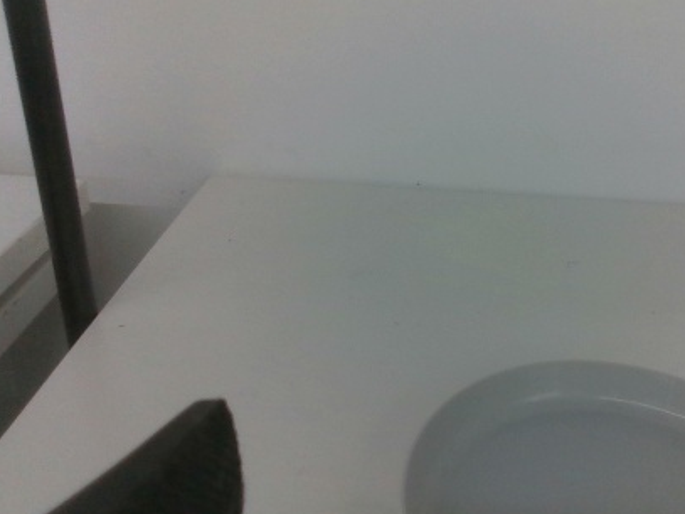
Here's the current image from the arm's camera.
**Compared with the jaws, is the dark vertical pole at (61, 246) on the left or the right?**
Left

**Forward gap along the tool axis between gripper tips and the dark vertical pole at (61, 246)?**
Approximately 0.293 meters

